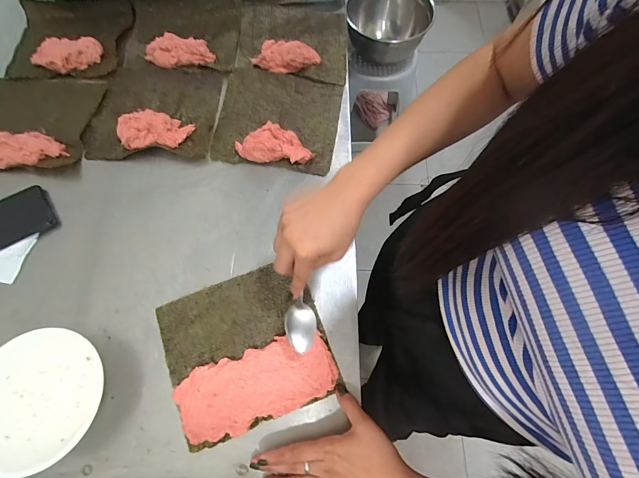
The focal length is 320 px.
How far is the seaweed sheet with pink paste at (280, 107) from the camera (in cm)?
54.1
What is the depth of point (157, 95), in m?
0.529
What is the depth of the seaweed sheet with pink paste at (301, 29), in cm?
61.7
